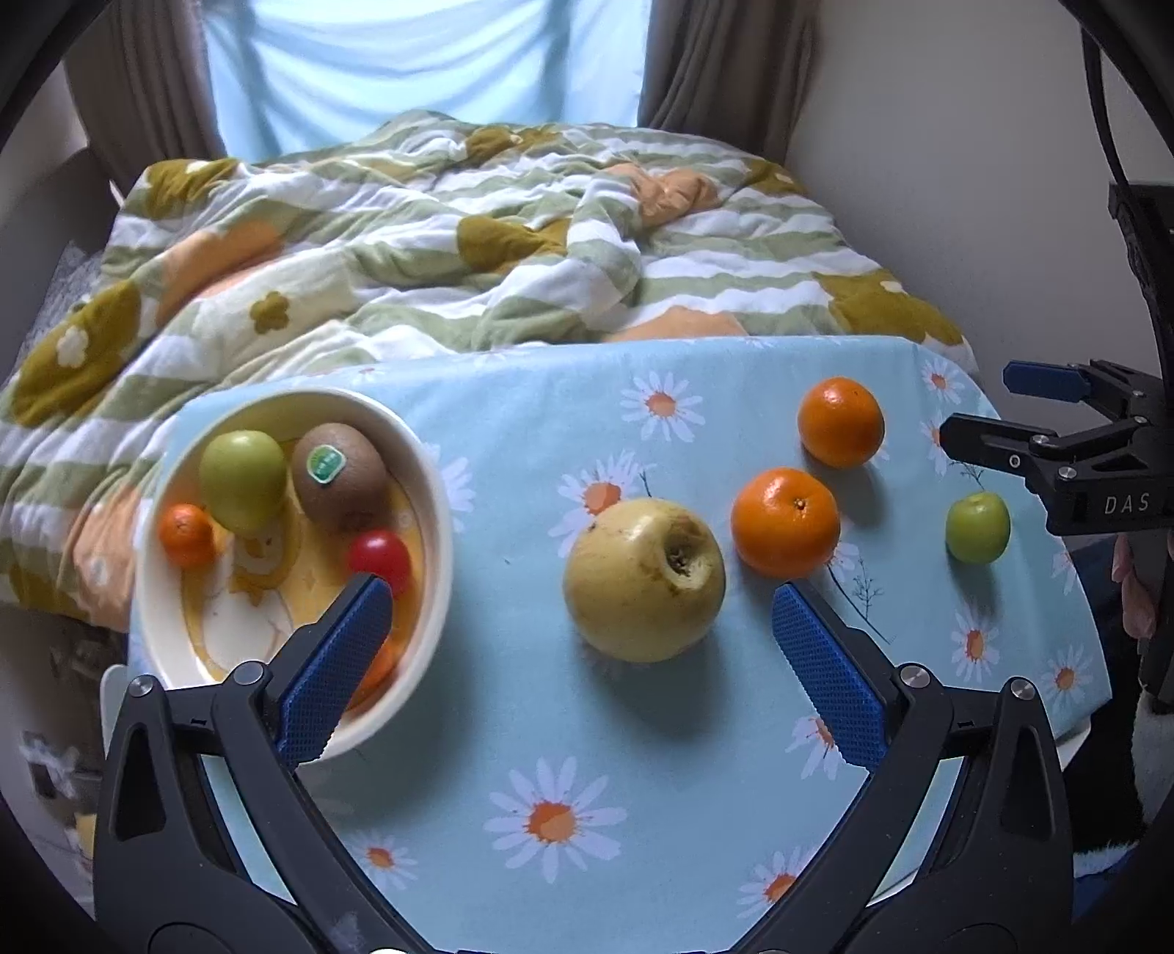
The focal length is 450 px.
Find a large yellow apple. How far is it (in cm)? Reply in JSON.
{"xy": [644, 579], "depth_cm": 16.1}
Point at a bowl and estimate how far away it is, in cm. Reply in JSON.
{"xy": [434, 514], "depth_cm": 19.7}
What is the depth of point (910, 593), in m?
0.222
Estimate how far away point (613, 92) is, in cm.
108.8
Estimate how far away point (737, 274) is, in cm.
65.6
